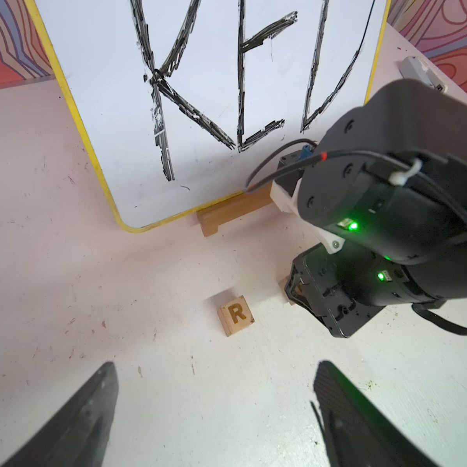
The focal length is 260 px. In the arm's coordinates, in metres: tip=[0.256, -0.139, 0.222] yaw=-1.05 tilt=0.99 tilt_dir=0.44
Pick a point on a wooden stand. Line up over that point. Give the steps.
Wooden stand: at (213, 216)
Where the gripper would land: (192, 384)
Gap right in the picture ≈ 0.017 m
Gap up in the picture ≈ 0.168 m
Picture right, in the arm's axes = (cos(yaw), sin(yaw)) = (cos(-1.05), sin(-1.05)) = (0.498, -0.867)
Picture up, in the arm's axes = (-sin(yaw), cos(yaw)) = (0.867, 0.498)
Move = gap right × picture right + gap up × picture up = 0.017 × (0.498, -0.867) + 0.168 × (0.867, 0.498) = (0.154, 0.069) m
Goal = tip + move = (0.256, -0.139) + (0.154, 0.069) = (0.410, -0.070) m
Distance to move = √(0.154² + 0.069²) = 0.169 m
Lined up before moving (within 0.02 m)? 0.169 ≥ 0.02, so no
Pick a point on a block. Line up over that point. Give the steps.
Block: at (234, 313)
Where the gripper would land: (192, 384)
Gap right in the picture ≈ 0.043 m
Gap up in the picture ≈ 0.065 m
Picture right, in the arm's axes = (cos(yaw), sin(yaw)) = (cos(-1.05), sin(-1.05)) = (0.498, -0.867)
Picture up, in the arm's axes = (-sin(yaw), cos(yaw)) = (0.867, 0.498)
Move = gap right × picture right + gap up × picture up = 0.043 × (0.498, -0.867) + 0.065 × (0.867, 0.498) = (0.078, -0.005) m
Goal = tip + move = (0.256, -0.139) + (0.078, -0.005) = (0.334, -0.144) m
Distance to move = √(0.078² + (-0.005)²) = 0.078 m
Lined up before moving (within 0.02 m)? 0.078 ≥ 0.02, so no
